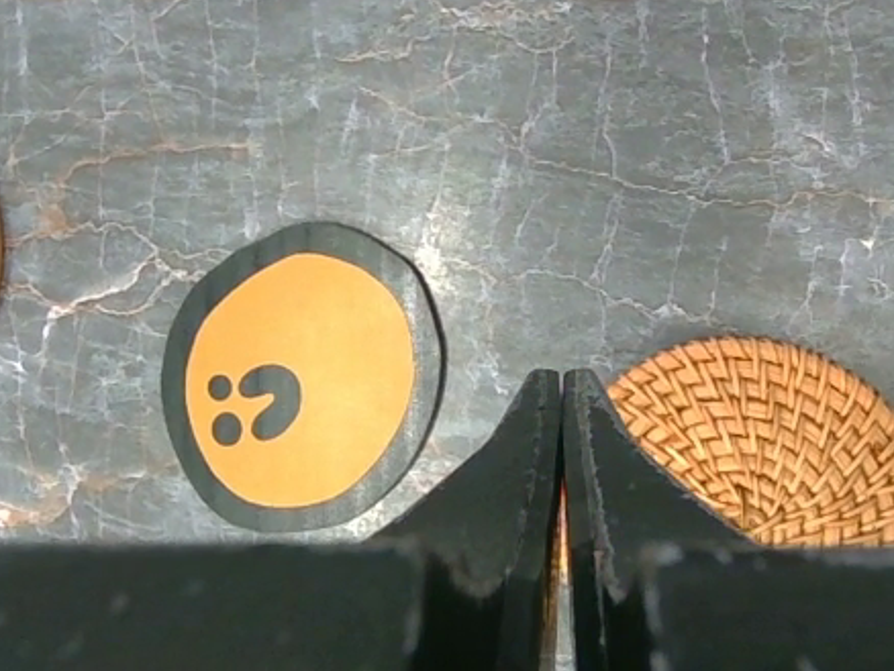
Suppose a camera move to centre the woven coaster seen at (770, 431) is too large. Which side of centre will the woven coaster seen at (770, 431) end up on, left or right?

Left.

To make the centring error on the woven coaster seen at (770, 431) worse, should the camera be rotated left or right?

Left.

